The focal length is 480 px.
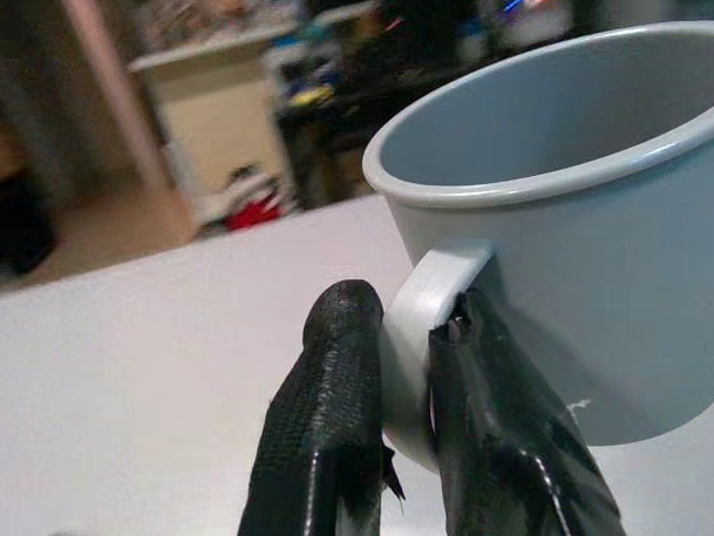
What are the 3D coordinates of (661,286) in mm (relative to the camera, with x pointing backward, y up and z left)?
(-91, -4, -59)

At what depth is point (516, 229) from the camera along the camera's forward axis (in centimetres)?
8.6

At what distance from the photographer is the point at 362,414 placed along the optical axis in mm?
62

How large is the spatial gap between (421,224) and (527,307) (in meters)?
0.028

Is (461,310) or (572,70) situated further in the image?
(572,70)

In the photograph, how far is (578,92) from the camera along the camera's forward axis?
0.138 m

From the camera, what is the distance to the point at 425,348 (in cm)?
7.6

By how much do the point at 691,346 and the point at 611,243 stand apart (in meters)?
0.036

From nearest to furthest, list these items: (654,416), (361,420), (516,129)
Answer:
(361,420) → (654,416) → (516,129)

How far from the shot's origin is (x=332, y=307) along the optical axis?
0.260ft

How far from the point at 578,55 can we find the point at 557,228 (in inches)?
3.13

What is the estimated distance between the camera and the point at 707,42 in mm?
105

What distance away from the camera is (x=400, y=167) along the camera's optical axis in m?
0.135

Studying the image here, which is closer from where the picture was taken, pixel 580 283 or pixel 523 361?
pixel 523 361

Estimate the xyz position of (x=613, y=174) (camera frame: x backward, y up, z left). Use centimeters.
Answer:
(-7.4, 1.5, -4.1)

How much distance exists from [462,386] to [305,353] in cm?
2.3

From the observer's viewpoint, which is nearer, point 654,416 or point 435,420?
point 435,420

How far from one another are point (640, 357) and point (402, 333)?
0.057 m

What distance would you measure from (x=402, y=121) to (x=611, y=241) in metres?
0.076

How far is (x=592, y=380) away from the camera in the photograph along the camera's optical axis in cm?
10.4

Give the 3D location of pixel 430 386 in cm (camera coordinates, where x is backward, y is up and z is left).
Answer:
(-7.6, -1.9, -1.2)

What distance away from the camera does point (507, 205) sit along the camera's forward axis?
0.084m

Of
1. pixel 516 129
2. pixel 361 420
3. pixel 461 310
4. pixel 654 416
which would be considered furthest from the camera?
pixel 516 129
